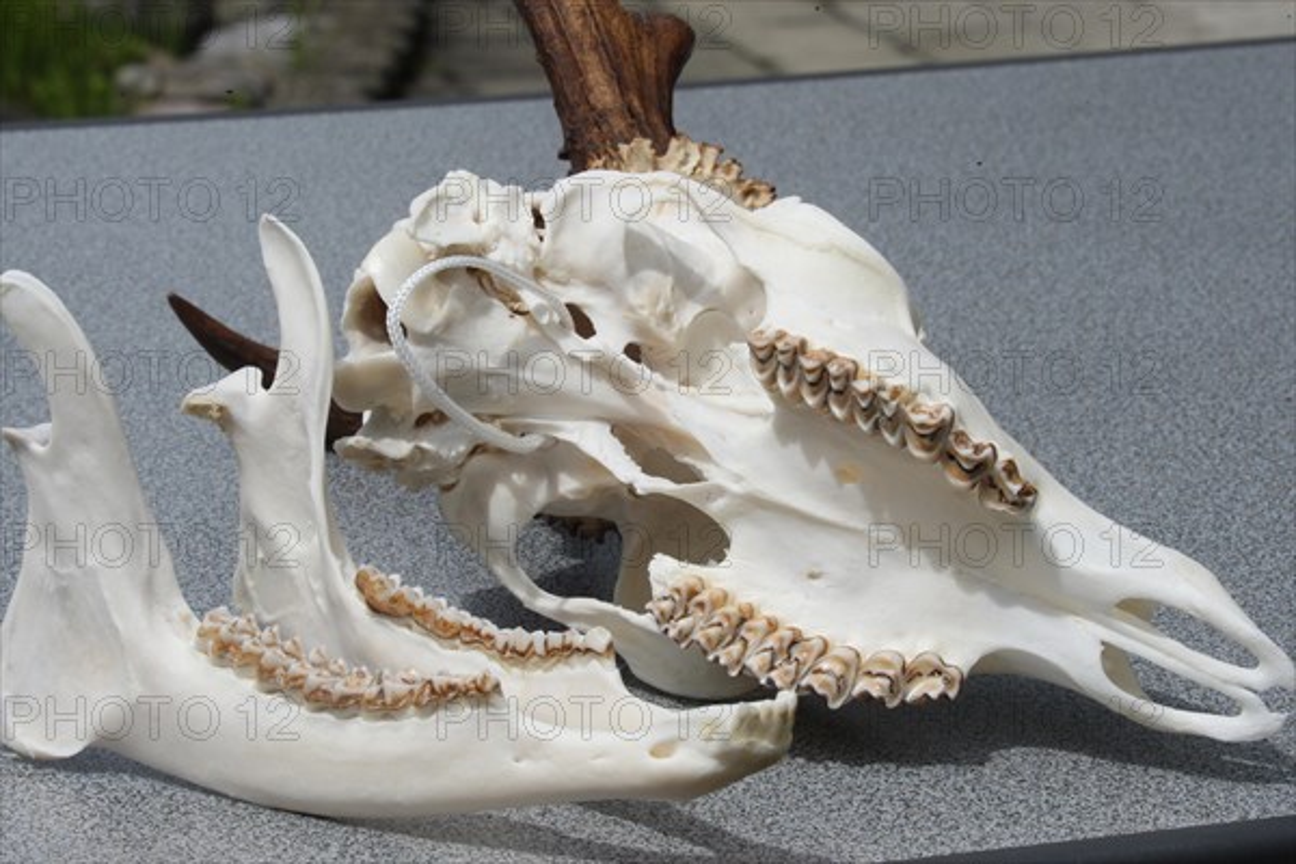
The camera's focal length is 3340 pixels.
The row of molar seen at x=795, y=651 — how wide is it in reality?
Answer: 1.1 cm
Compute the real length of the row of molar seen at x=795, y=651.
A) 5.8 cm B) 3.9 cm
Answer: A
Give me the range from the camera to the brown antler seen at x=249, y=357.
A) 18.7 cm B) 29.5 cm C) 46.7 cm D) 73.9 cm
Answer: D
